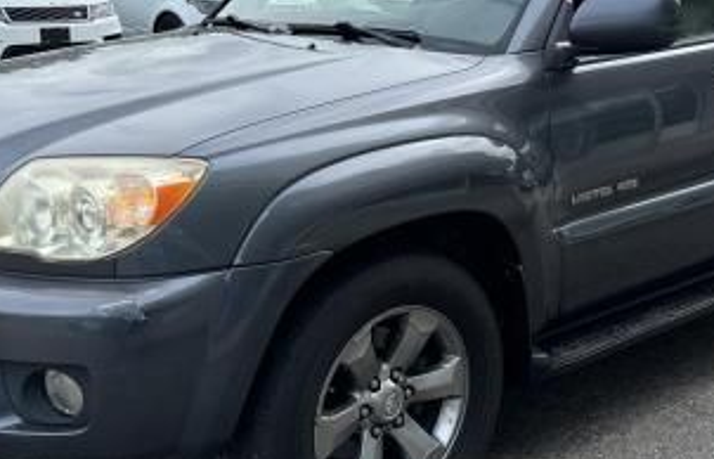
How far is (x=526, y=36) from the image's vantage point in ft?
10.3

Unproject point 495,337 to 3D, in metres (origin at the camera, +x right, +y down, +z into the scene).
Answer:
(0.38, 0.29, 3.06)

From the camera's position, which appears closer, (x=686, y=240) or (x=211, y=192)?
(x=211, y=192)

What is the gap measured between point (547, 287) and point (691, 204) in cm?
72

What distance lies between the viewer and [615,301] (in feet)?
11.6

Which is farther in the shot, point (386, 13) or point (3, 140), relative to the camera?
point (386, 13)

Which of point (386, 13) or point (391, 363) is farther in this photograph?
point (386, 13)

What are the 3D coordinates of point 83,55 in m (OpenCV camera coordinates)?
(-0.86, -0.55, 3.64)

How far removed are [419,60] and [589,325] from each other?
100 centimetres

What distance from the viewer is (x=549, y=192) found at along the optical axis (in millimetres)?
3102

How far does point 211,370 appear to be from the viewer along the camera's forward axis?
2.51 m

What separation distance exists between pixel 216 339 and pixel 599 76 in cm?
142

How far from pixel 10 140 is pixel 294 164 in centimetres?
67

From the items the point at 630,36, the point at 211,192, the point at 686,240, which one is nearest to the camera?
the point at 211,192

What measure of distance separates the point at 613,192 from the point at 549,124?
347 mm

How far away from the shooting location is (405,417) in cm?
295

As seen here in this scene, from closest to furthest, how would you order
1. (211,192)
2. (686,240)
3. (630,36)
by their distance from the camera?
1. (211,192)
2. (630,36)
3. (686,240)

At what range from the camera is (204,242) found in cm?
249

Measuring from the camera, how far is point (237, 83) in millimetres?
2954

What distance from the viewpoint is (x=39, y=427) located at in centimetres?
255

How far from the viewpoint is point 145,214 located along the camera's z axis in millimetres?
2491

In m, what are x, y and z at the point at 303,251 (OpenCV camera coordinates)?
(-0.12, 0.05, 2.56)

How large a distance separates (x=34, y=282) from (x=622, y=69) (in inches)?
70.1
